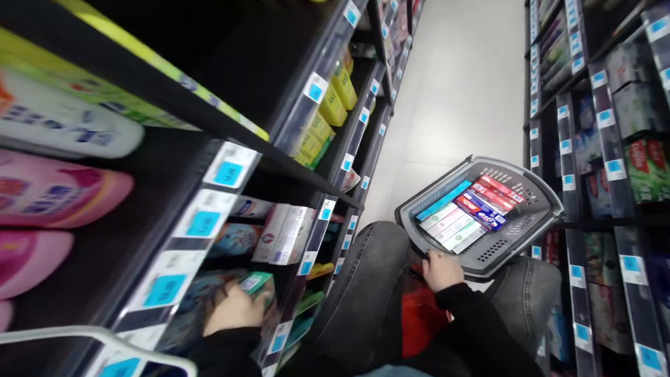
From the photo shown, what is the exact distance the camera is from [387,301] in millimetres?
351

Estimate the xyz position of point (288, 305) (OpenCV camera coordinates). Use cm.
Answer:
(-11.0, 40.0, 59.8)

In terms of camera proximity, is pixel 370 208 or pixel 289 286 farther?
pixel 370 208

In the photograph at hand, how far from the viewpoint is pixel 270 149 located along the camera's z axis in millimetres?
433

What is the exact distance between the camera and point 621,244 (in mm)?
298

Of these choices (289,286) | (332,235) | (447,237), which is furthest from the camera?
(332,235)

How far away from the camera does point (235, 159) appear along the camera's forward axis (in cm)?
36.2

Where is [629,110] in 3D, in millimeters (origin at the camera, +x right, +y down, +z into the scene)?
(786, -294, 323)

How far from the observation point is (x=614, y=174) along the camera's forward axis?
1.109 feet

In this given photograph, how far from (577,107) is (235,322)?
130.2 cm

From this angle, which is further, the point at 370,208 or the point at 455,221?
the point at 370,208

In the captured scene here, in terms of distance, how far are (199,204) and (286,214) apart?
290 millimetres

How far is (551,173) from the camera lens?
686mm

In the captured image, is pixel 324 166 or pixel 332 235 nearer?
pixel 324 166

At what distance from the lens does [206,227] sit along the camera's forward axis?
13.51 inches

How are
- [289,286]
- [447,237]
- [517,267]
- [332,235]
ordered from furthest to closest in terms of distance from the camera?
1. [332,235]
2. [447,237]
3. [289,286]
4. [517,267]

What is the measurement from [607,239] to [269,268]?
0.97 meters

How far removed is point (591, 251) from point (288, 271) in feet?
2.91

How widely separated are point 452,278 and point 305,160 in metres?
0.57

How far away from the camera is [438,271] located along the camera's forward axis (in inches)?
13.72

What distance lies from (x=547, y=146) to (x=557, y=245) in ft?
2.00

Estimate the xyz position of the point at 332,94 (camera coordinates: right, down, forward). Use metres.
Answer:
(-0.001, -0.369, 0.658)

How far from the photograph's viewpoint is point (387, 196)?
1055 millimetres
